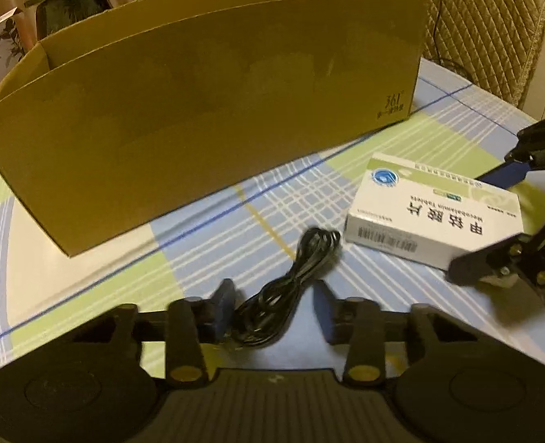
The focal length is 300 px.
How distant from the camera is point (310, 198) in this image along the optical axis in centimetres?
21.8

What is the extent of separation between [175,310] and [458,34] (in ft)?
2.957

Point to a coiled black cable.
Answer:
(305,255)

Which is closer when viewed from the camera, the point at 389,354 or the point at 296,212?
the point at 389,354

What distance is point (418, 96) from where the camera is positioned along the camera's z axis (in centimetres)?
30.8

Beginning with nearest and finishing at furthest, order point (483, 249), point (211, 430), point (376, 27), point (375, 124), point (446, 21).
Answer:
point (211, 430) → point (483, 249) → point (376, 27) → point (375, 124) → point (446, 21)

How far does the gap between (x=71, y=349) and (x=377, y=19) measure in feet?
0.806

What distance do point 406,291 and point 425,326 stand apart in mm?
93

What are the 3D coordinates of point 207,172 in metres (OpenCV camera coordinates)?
(-0.045, -0.034, 0.207)

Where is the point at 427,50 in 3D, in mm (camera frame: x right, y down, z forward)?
(449, -493, 697)

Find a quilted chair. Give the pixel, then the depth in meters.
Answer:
[481, 30], 0.530 meters

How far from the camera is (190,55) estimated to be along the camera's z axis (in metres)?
0.141

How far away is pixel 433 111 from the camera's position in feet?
0.940

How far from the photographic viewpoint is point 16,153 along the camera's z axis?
12.2cm

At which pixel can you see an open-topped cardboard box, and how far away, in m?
(208, 116), 0.174 m

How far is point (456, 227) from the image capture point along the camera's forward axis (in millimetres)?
157

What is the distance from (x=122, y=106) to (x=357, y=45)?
0.160 meters

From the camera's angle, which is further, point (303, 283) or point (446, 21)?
point (446, 21)

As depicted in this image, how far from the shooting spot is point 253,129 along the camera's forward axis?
19.9 cm

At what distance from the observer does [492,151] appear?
24.0cm
